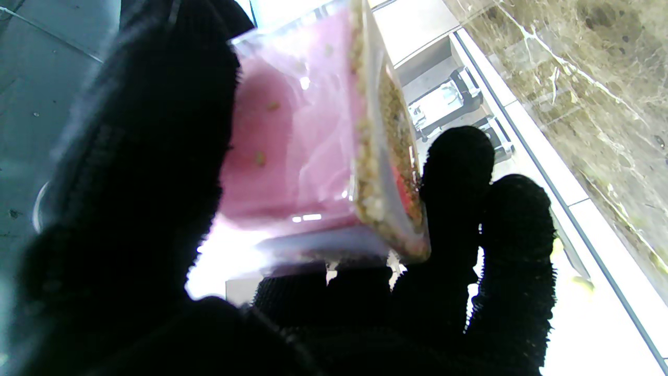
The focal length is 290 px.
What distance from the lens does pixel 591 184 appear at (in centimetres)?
38.4

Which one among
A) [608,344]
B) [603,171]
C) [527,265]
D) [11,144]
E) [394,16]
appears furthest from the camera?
[11,144]

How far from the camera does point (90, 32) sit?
2.31 meters

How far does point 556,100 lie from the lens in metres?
0.36

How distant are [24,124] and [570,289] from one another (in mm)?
3034

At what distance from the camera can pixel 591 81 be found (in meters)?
0.28

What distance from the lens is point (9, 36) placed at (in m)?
1.92

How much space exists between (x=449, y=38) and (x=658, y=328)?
0.70 m

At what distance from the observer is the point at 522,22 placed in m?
0.35

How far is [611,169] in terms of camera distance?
0.32 m

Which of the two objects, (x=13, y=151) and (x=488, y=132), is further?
(x=13, y=151)

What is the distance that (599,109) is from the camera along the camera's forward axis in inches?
11.26

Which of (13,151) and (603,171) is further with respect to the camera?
(13,151)

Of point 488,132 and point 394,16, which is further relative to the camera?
point 394,16

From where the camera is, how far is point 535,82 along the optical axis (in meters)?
0.40

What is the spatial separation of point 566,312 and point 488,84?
493 millimetres

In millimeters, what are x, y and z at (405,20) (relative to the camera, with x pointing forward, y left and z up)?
(800, -190, 483)

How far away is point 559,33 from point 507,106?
36.5cm

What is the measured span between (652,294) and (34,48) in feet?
10.98

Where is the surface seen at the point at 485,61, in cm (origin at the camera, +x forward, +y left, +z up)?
(66.8, -34.6, 30.7)

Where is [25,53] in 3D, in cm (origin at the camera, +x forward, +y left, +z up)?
(198.6, 223.3, 99.0)

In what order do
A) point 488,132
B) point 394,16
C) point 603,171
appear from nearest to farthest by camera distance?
point 603,171 < point 488,132 < point 394,16

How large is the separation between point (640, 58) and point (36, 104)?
3052 millimetres
